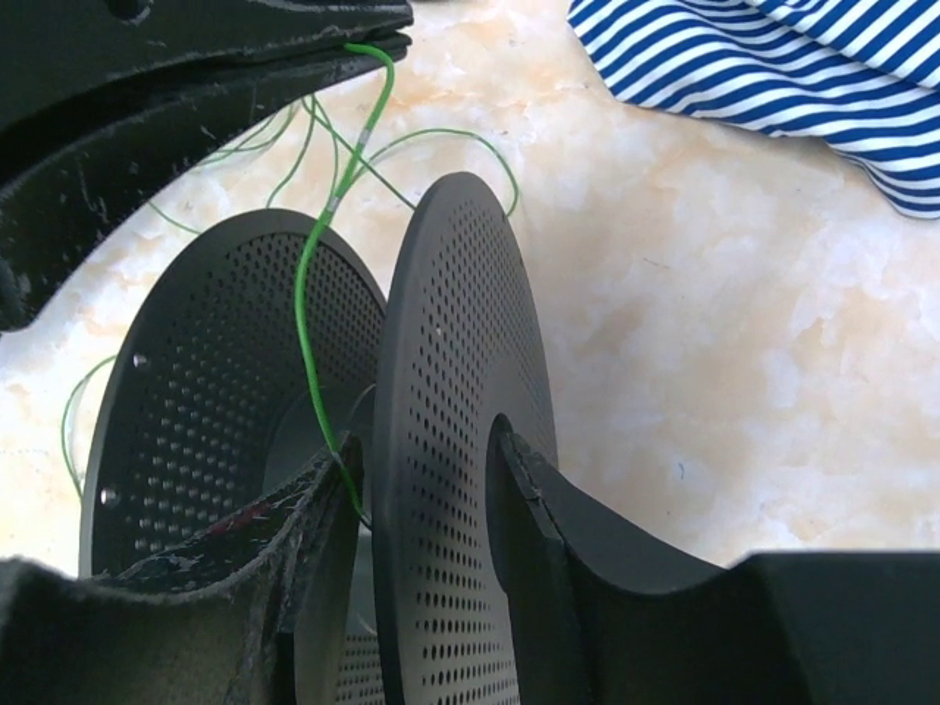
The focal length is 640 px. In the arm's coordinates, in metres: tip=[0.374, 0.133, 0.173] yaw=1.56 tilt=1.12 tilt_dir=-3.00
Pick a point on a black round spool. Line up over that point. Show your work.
Black round spool: pixel (463, 370)
Spot straight below the gripper: (431, 444)
Offset right in the image: about 0.009 m
Offset up in the image: about 0.016 m
Image right, in the arm's axes = (cos(yaw), sin(yaw)) = (cos(1.56), sin(1.56)) = (0.011, 1.000)
Image up, in the arm's axes = (-sin(yaw), cos(yaw)) = (-1.000, 0.011)
Move = offset right * image right + offset up * image up = 0.009 * (0.011, 1.000) + 0.016 * (-1.000, 0.011) = (-0.016, 0.009) m
Target = tip + move = (0.374, 0.133) + (-0.016, 0.009) = (0.358, 0.142) m
Length of the move = sqrt((-0.016)^2 + 0.009^2) = 0.018 m
Lined up to begin with (within 0.02 m)? 0.018 < 0.02, so yes
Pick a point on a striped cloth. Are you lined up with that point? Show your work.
Striped cloth: pixel (926, 81)
Spot straight below the gripper: (431, 444)
Offset right in the image: about 0.159 m
Offset up in the image: about 0.141 m
Image right, in the arm's axes = (cos(yaw), sin(yaw)) = (cos(1.56), sin(1.56)) = (0.011, 1.000)
Image up, in the arm's axes = (-sin(yaw), cos(yaw)) = (-1.000, 0.011)
Move = offset right * image right + offset up * image up = 0.159 * (0.011, 1.000) + 0.141 * (-1.000, 0.011) = (-0.139, 0.161) m
Target = tip + move = (0.374, 0.133) + (-0.139, 0.161) = (0.235, 0.294) m
Length of the move = sqrt((-0.139)^2 + 0.161^2) = 0.213 m
Lined up (within 0.02 m)? 0.213 >= 0.02, so no
